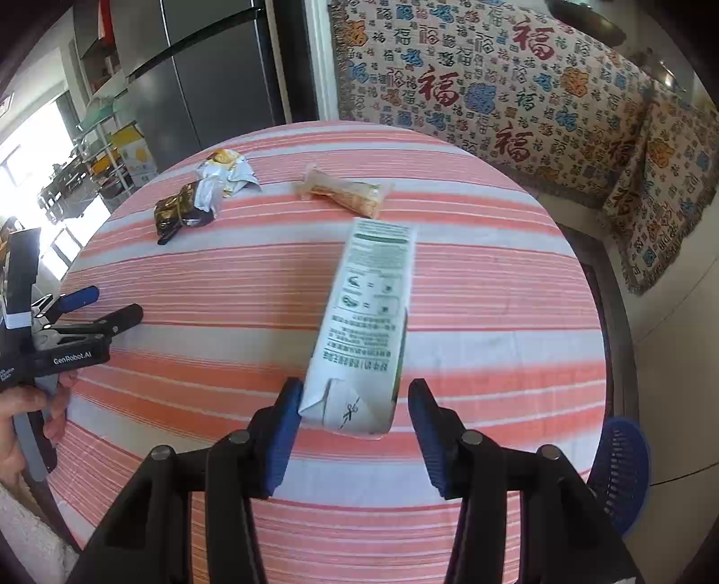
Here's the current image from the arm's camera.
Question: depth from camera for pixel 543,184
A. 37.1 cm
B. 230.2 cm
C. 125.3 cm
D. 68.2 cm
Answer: D

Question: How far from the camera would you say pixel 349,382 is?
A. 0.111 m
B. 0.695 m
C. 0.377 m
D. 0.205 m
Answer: A

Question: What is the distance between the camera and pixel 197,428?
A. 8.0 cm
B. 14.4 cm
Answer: B

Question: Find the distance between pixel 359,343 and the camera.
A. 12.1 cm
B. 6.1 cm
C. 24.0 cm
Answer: A

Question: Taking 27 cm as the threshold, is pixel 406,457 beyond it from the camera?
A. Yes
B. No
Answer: B

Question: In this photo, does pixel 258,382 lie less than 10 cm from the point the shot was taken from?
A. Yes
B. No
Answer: B

